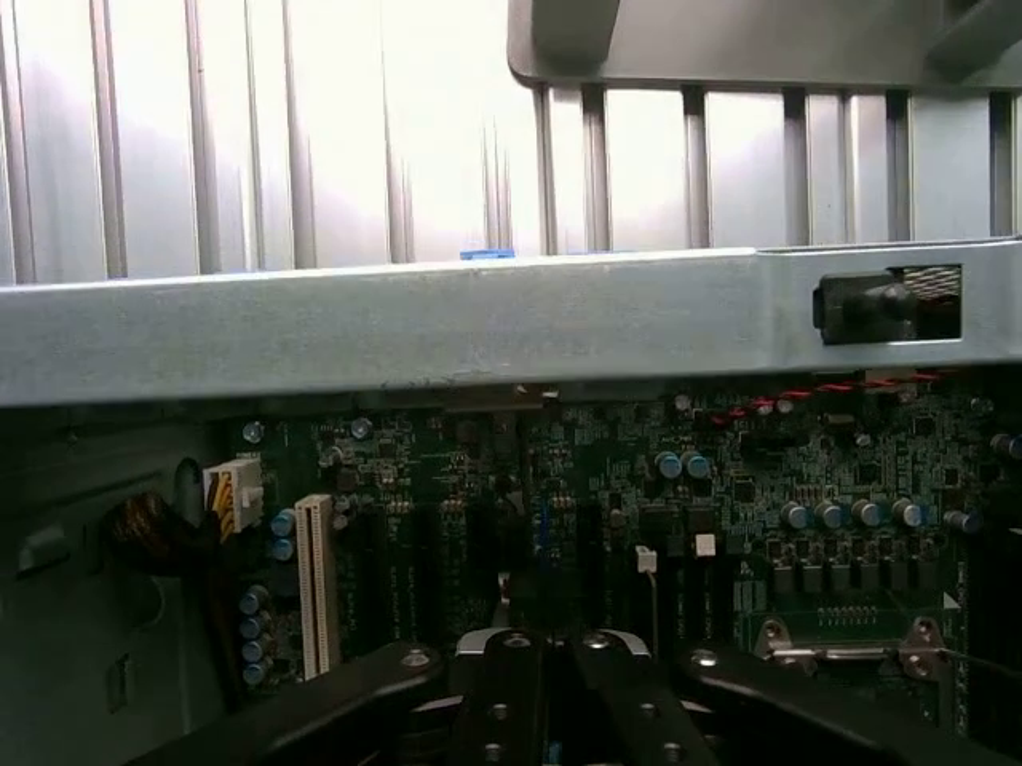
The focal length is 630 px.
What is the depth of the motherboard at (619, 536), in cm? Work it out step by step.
Real size ≈ 26.6 cm
Endpoints: (259, 520), (966, 553)
Size in pixels = √((966 - 259)² + (553 - 520)²) = 708 px
Distance = focal length · real size / size in pixels = 630 · 26.6 / 708 = 23.7 cm
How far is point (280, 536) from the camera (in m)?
0.237
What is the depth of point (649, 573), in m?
0.219
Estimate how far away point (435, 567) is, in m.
0.238
